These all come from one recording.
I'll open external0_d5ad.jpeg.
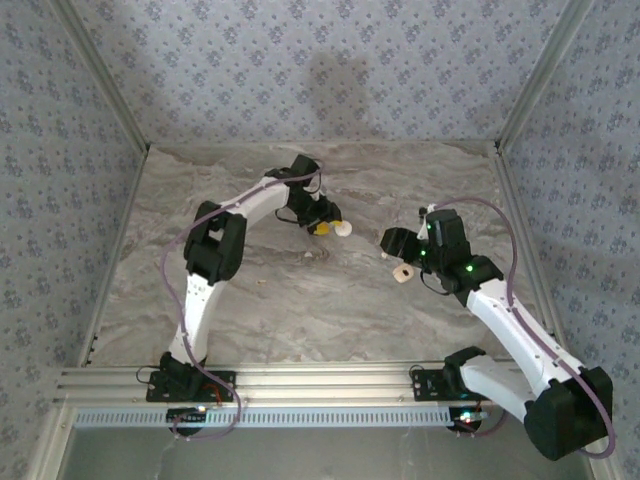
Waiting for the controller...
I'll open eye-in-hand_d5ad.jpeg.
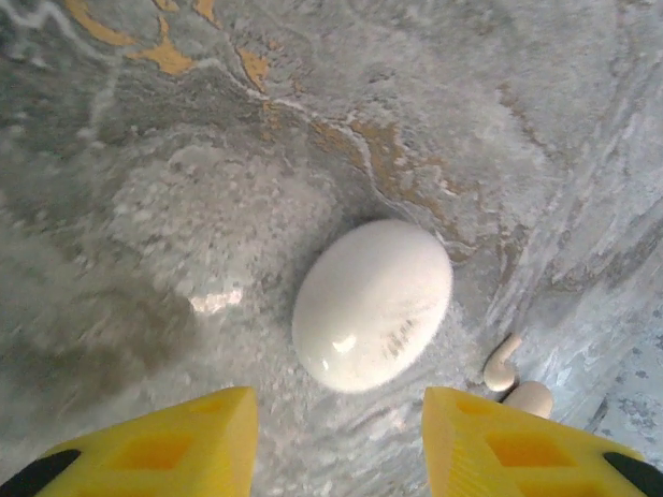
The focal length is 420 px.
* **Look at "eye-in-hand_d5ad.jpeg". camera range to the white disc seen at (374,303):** 10 cm.
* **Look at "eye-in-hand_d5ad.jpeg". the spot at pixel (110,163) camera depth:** 7 cm.
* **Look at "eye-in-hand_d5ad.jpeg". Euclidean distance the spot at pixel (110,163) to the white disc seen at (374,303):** 6 cm.
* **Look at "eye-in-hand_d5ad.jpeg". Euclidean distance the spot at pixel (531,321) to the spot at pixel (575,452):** 20 cm.
